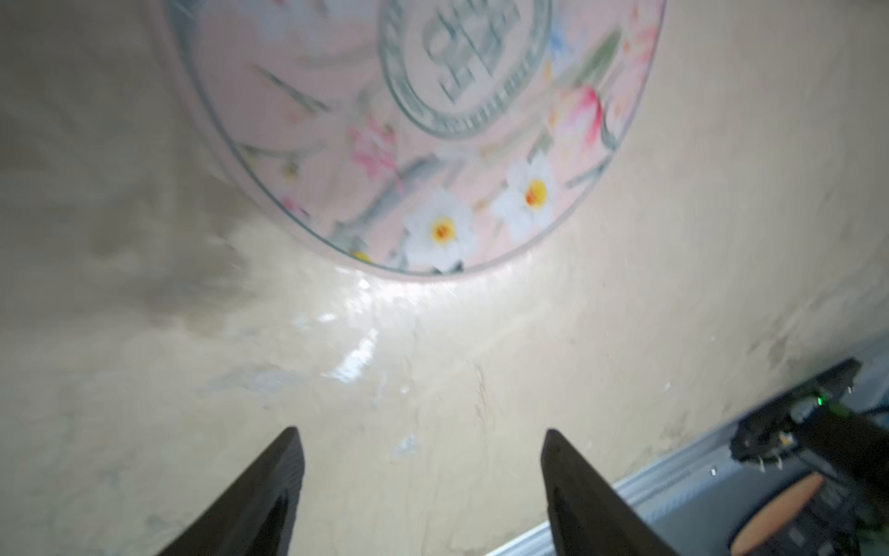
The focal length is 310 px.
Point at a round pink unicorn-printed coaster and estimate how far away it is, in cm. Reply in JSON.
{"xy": [421, 128], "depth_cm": 11.3}
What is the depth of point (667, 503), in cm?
36.9
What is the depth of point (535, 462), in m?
0.236
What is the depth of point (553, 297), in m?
0.170
